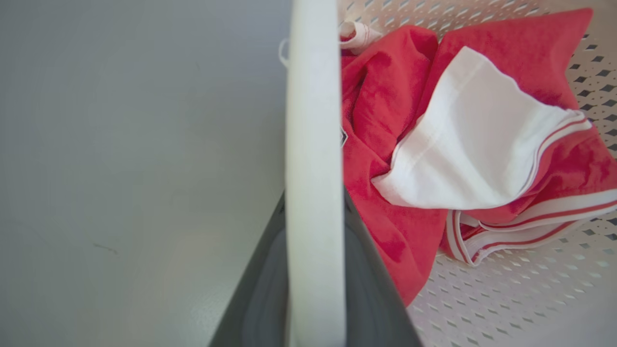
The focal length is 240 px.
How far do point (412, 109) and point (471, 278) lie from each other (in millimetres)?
129

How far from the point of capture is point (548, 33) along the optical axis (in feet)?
0.391

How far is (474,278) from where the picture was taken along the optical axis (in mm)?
163

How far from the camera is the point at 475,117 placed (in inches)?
5.03

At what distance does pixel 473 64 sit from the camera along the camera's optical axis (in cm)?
12.7

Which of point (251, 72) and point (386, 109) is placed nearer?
point (386, 109)

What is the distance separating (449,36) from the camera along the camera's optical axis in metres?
0.137

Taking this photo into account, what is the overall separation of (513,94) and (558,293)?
13.3 centimetres

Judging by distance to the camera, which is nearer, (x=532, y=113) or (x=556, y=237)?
(x=532, y=113)

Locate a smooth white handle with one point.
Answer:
(313, 145)

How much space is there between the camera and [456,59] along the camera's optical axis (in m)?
0.130

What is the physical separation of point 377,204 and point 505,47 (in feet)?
0.376

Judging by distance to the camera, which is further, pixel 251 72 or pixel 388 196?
pixel 251 72

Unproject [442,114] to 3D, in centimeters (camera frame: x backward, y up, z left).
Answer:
(-12.6, 2.8, -7.3)

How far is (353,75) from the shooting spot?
0.445 feet

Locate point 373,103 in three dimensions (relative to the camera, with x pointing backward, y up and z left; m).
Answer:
(-0.131, 0.035, -0.037)

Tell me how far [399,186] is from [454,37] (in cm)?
9.5

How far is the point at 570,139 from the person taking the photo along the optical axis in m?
0.134
